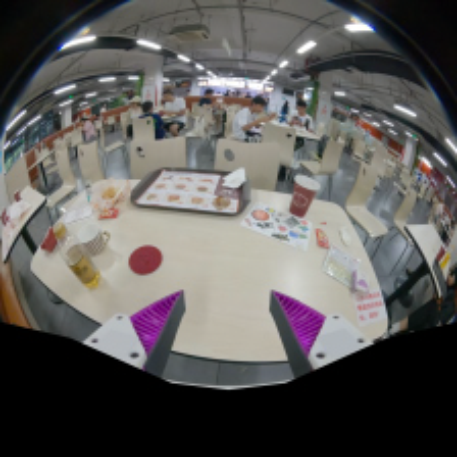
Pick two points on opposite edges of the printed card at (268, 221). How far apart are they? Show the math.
True size ~ 20.8 cm
Edges: (247, 214), (308, 236)
Size in the image = sqrt((308 - 247)**2 + (236 - 214)**2) = 65 px
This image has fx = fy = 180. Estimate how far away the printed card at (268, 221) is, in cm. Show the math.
Distance from the camera = focal length * true size / size in the image = 180 * 20.8 / 65 = 57.6 cm
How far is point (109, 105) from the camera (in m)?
4.776
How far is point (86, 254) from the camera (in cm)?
28.6
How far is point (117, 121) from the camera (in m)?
4.692
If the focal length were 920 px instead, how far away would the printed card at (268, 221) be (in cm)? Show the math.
Distance from the camera = focal length * true size / size in the image = 920 * 20.8 / 65 = 294.4 cm
